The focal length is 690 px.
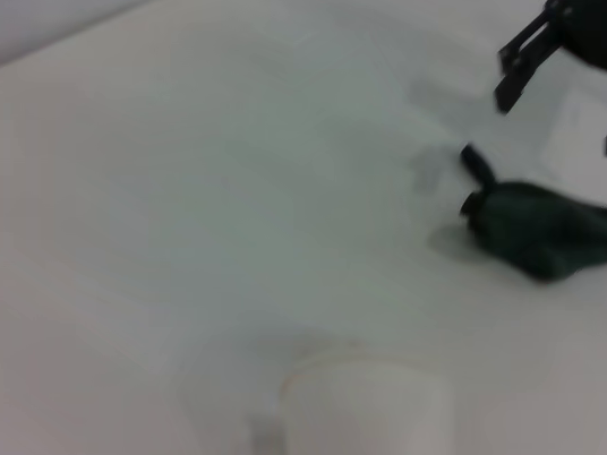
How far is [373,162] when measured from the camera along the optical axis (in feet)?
1.57

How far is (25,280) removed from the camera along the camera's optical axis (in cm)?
34.1

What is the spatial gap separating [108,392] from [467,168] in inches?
11.95

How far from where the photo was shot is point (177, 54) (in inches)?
20.97

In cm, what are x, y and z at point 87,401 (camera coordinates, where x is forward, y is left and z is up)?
(30.1, 9.4, -7.6)

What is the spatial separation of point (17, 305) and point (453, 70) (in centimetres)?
42.3

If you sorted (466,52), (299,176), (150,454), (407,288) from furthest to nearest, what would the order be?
(466,52), (299,176), (407,288), (150,454)

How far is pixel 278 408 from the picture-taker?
318 mm

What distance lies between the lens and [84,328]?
0.33m

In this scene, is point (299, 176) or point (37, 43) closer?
point (299, 176)

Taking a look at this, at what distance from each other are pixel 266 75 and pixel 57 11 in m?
0.16

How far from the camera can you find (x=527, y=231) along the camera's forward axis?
0.42 metres

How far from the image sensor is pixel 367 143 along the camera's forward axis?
49.6 cm

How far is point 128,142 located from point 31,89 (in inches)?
3.18

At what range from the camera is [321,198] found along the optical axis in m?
0.44

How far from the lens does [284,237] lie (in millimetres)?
404

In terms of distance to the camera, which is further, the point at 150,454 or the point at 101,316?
the point at 101,316

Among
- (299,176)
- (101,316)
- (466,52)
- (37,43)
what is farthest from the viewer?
(466,52)

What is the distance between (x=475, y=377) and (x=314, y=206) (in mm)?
142

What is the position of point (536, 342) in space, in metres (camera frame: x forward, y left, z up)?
(0.384, -0.128, -0.063)

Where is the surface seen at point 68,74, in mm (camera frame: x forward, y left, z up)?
(482, 164, 107)

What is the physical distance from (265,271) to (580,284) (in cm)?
19.6

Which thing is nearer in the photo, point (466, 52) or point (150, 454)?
point (150, 454)
